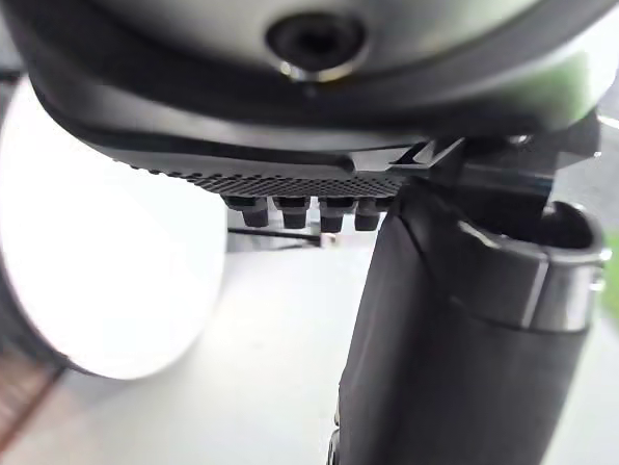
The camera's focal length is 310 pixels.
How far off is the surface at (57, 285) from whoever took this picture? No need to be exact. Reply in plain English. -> Along the camera's viewing axis, the surface at (57, 285) is 46 cm out.
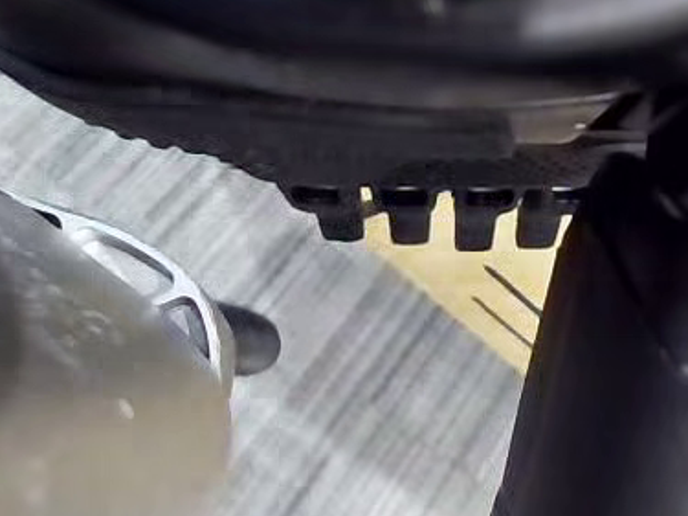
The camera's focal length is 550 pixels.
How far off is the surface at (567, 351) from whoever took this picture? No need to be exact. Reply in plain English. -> Along the camera's viewing axis, the surface at (567, 351) is 6 cm out.
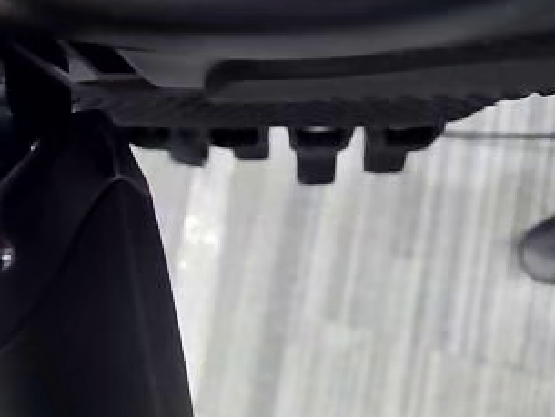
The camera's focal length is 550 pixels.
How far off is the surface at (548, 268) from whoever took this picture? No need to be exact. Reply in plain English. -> Along the camera's viewing axis, the surface at (548, 268) is 59 cm out.
